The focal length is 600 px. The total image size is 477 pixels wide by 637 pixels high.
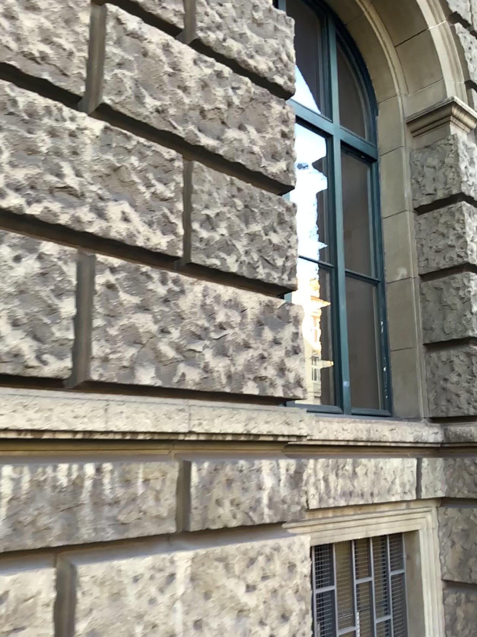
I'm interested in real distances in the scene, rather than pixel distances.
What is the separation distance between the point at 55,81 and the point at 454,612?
3684mm

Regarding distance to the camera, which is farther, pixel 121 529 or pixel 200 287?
pixel 200 287

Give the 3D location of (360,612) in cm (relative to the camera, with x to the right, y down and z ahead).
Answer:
(71, 170, 350)

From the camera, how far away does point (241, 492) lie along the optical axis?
2.39 metres

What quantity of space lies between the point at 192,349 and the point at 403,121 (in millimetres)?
3028

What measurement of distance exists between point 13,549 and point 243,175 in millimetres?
1758

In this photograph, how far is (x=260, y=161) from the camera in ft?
9.19

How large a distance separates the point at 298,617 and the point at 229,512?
55 cm

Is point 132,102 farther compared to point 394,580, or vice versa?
point 394,580

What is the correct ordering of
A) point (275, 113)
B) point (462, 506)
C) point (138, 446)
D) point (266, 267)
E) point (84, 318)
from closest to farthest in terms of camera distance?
1. point (84, 318)
2. point (138, 446)
3. point (266, 267)
4. point (275, 113)
5. point (462, 506)

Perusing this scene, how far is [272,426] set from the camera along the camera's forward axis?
8.41 ft

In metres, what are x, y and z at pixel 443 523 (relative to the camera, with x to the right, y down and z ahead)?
(1.29, 1.29, 3.80)

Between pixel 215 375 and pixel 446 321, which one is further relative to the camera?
pixel 446 321

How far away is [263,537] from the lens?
2486 mm

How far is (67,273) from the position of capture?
2037 mm

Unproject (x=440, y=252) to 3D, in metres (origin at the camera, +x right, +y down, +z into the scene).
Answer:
(1.42, -0.46, 4.25)

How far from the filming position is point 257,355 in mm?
2577

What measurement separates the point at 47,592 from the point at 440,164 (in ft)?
12.4

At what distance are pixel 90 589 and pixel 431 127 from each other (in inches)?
153

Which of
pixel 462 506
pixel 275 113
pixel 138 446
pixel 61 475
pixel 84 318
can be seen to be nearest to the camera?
pixel 61 475

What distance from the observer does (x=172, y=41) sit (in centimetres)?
254

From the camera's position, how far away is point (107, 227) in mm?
2172

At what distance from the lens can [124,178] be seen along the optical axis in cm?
226
